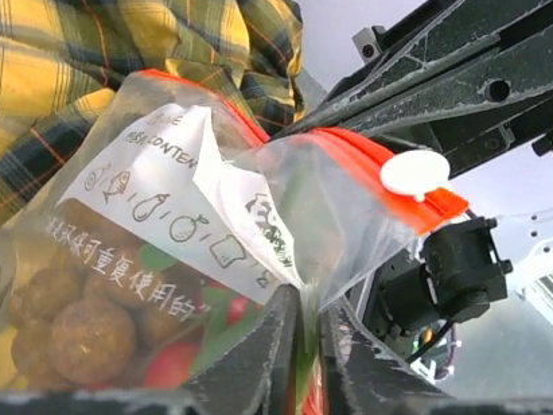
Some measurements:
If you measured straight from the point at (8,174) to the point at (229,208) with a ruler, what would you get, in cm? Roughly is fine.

27

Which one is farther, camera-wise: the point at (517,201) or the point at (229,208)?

point at (517,201)

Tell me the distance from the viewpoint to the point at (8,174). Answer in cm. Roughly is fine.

36

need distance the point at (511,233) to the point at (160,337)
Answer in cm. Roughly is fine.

43

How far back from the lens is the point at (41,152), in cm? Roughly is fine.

38

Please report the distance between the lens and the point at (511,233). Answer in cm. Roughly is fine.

49

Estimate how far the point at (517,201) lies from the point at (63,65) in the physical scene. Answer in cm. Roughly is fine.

69

